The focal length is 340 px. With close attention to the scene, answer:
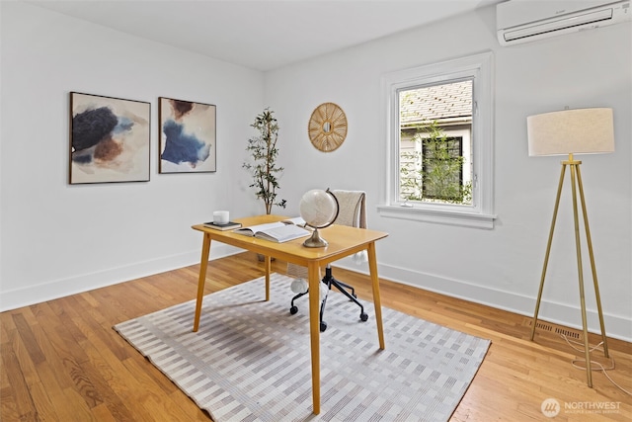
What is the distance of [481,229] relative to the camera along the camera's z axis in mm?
2920

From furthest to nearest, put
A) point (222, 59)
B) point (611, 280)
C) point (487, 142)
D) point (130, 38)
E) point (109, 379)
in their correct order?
point (222, 59)
point (130, 38)
point (487, 142)
point (611, 280)
point (109, 379)

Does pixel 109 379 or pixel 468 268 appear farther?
pixel 468 268

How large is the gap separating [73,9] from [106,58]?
45 centimetres

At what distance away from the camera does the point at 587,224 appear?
201 cm

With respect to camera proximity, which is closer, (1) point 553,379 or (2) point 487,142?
(1) point 553,379

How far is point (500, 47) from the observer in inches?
107

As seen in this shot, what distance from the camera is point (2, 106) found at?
2.68 metres

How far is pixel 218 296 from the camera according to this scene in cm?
304

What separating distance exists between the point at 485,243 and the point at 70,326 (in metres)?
3.32

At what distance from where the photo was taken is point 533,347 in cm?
222

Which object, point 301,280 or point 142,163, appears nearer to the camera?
point 301,280

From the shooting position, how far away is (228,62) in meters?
4.27

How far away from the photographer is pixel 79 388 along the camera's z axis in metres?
1.80

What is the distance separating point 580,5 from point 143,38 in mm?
3738

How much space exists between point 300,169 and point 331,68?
1241 mm

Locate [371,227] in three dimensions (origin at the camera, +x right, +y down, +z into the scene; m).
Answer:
(0.60, 0.18, 3.63)

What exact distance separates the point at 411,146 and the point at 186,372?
272 cm

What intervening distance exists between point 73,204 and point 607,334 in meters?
4.44

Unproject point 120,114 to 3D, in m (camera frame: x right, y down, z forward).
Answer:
(-1.92, -0.95, 3.34)

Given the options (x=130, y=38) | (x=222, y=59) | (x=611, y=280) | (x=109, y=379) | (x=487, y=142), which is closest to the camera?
(x=109, y=379)

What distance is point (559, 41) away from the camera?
96.5 inches

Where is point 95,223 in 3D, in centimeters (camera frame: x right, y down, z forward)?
(-213, 12, 327)
